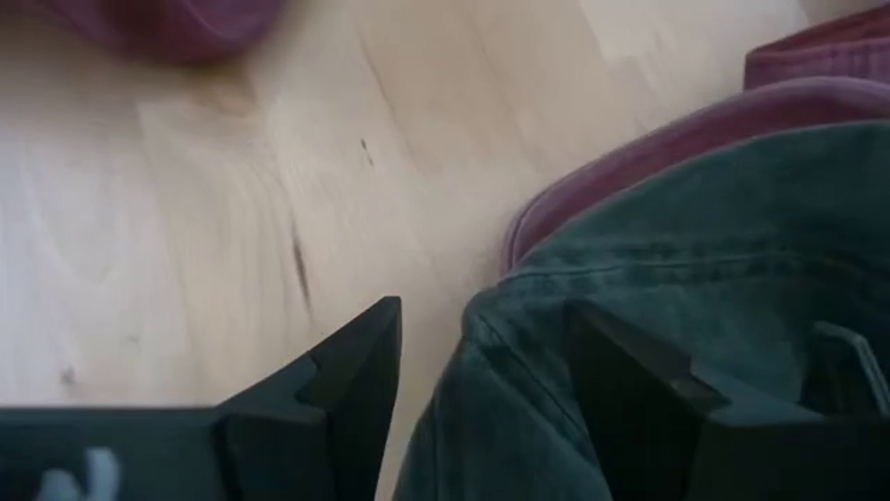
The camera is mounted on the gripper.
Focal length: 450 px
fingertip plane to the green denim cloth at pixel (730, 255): 3.2 centimetres
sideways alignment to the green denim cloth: right 7.7 centimetres
